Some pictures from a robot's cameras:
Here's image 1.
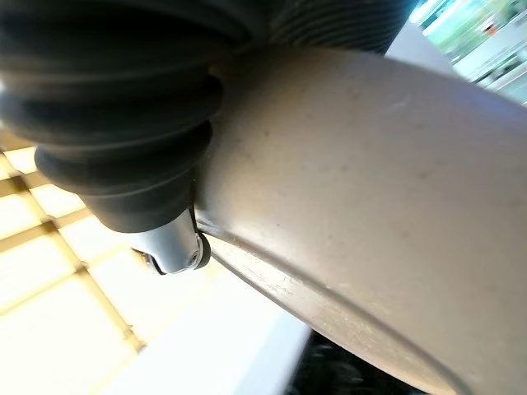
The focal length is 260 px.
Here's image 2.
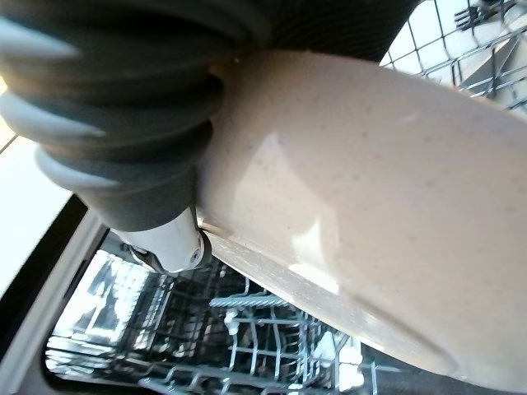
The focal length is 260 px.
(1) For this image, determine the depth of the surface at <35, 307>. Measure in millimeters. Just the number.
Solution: 153
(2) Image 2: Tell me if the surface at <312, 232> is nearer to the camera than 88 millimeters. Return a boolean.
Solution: true
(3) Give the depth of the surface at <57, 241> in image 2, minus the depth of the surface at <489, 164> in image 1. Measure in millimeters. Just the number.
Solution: 115
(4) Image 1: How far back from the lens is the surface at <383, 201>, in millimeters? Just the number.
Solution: 61
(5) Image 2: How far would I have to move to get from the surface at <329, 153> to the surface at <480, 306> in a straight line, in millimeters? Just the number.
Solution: 50
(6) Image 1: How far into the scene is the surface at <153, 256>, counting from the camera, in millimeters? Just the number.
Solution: 101
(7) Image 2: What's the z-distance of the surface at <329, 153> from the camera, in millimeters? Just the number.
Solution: 62
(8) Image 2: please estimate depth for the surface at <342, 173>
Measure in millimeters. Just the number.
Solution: 62
